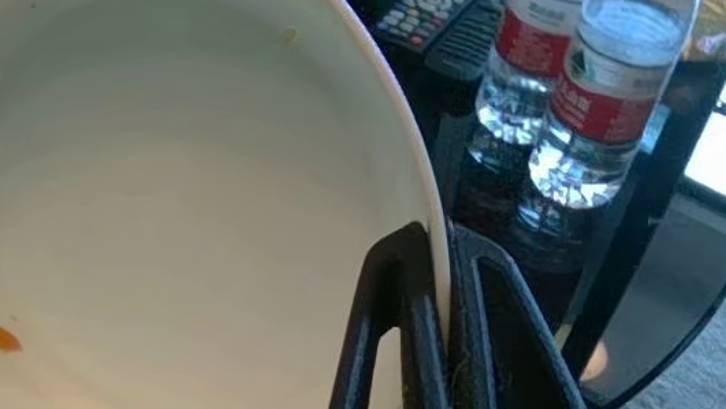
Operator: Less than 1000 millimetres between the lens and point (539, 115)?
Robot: yes
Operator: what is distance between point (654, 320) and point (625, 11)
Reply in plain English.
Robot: Best guess: 187 millimetres.
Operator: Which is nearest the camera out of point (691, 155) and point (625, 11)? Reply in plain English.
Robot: That's point (625, 11).
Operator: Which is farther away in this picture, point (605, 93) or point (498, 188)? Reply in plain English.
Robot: Point (498, 188).
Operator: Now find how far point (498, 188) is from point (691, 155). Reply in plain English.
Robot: Around 168 millimetres.
